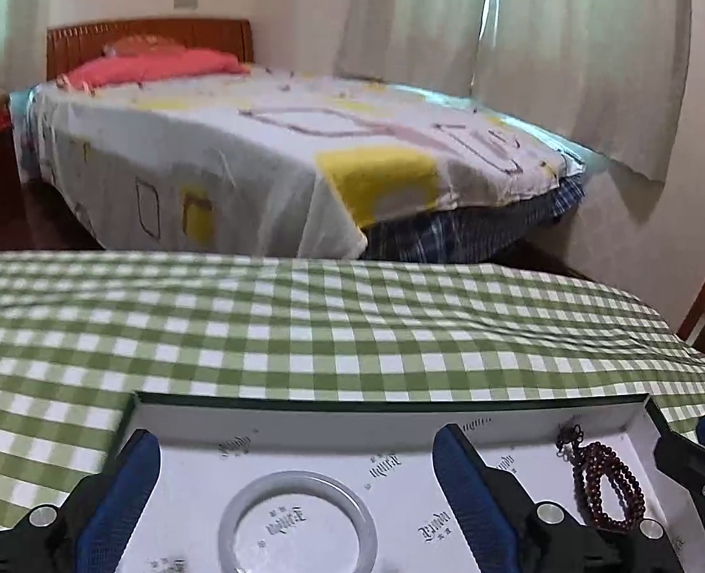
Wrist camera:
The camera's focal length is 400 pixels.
> How much distance separates the camera from pixel (28, 213)?
a: 2.36 m b: 6.33 m c: 3.87 m d: 1.44 m
d
> From where this photo was taken, how far away is pixel (555, 498)?
a: 0.18 m b: 0.12 m
a
> Judging from the image, how far is pixel (28, 213) from pixel (344, 22)?
a: 1.97 m b: 3.30 m c: 5.53 m d: 9.28 m
a
> Depth reading at pixel (35, 269)?
a: 0.32 m b: 0.50 m
a
